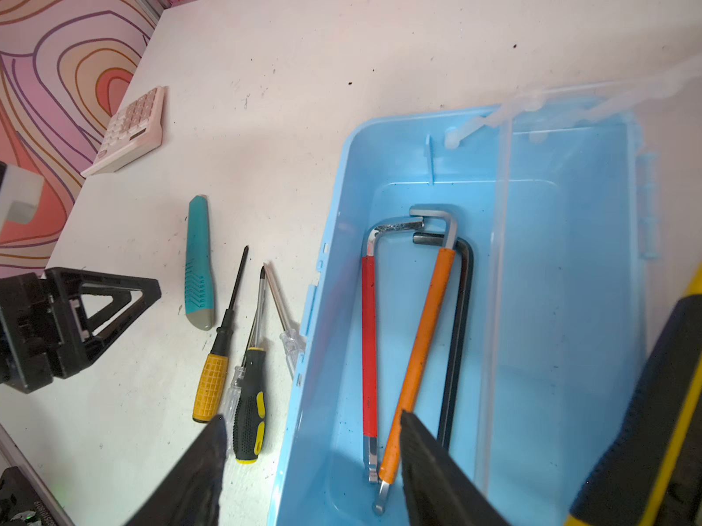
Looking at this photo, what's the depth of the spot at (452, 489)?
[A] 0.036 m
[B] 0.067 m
B
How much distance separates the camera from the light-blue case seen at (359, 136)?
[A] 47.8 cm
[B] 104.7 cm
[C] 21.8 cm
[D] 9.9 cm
C
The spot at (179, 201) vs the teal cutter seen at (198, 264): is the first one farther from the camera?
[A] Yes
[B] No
A
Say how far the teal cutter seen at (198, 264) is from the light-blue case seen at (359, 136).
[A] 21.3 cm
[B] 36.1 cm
A
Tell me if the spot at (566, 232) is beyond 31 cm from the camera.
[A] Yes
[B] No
B
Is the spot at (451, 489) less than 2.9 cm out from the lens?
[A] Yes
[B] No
B
